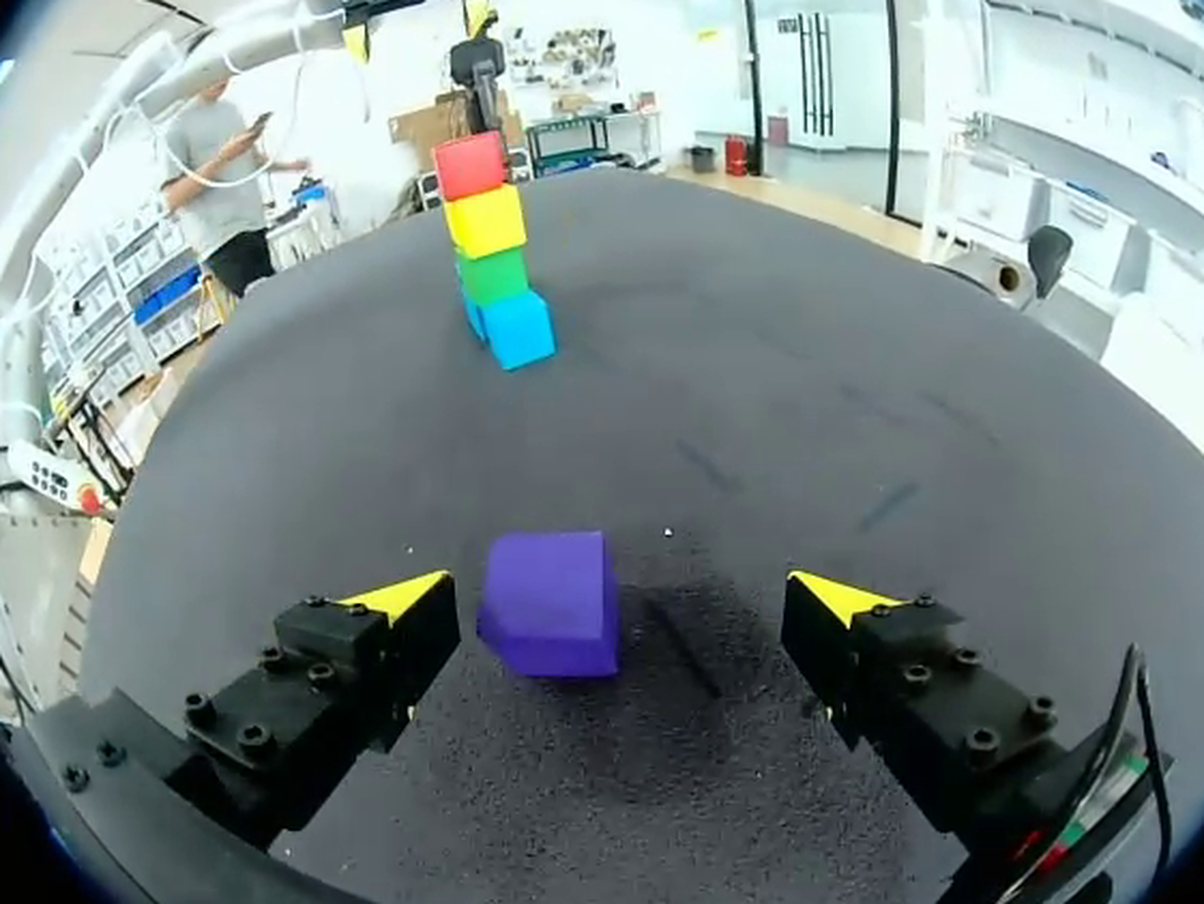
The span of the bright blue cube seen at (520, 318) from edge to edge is 32 millimeters.
